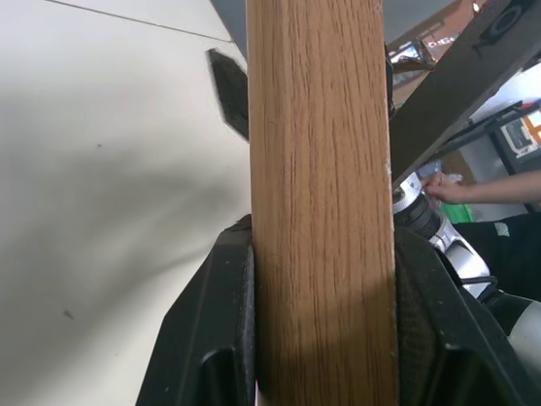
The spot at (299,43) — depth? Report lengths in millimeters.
The spot at (299,43) is at a depth of 85mm.
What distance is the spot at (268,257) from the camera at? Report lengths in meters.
The range from the camera to the spot at (268,257) is 0.078m.
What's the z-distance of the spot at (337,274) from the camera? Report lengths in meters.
The range from the camera to the spot at (337,274) is 0.075m.
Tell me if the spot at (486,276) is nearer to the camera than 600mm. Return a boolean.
True
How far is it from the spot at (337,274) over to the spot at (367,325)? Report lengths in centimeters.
A straight line from the spot at (337,274) to the spot at (367,325) would be 1.1cm long.
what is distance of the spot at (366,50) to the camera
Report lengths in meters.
In this image, the depth of the spot at (366,50) is roughly 0.086m.
